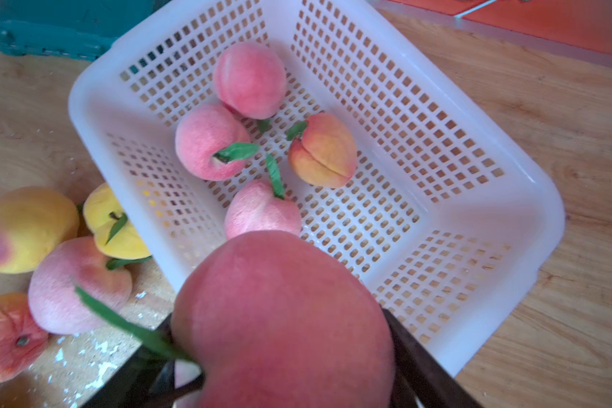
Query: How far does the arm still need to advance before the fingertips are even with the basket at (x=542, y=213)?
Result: Still 9.9 cm.
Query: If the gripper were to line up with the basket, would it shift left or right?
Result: right
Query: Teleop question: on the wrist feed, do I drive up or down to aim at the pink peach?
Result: In the picture, up.
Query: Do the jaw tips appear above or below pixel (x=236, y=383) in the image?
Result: The jaw tips appear above pixel (x=236, y=383) in the image.
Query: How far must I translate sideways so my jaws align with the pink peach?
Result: Just about 0.1 cm left.
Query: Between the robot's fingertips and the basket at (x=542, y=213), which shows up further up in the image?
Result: The basket at (x=542, y=213) is further up in the image.
